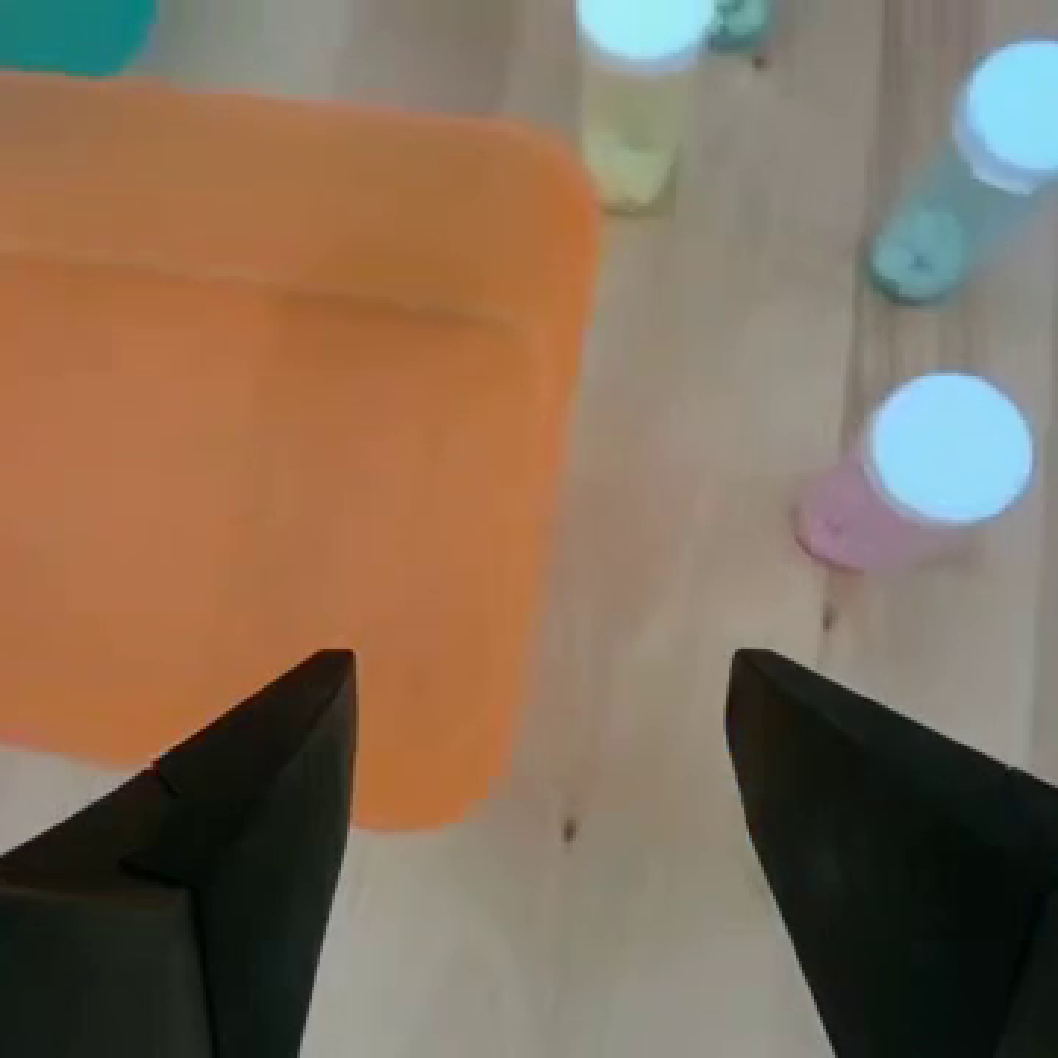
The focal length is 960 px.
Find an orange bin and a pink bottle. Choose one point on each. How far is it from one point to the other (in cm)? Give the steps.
Orange bin: at (77, 430), depth ≈ 24.4 cm
Pink bottle: at (933, 471), depth ≈ 16.2 cm
Offset across the image ≈ 17.9 cm
Depth offset = 24.4 − 16.2 = 8.2 cm
Total distance = √(offset across the image² + depth offset²) = √(17.9² + 8.2²) = 19.7 cm
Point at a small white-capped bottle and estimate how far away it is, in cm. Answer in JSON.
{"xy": [1038, 101], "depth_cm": 17.3}
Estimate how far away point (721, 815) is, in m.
0.21
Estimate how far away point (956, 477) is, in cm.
16.1
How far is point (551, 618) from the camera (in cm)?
22.5
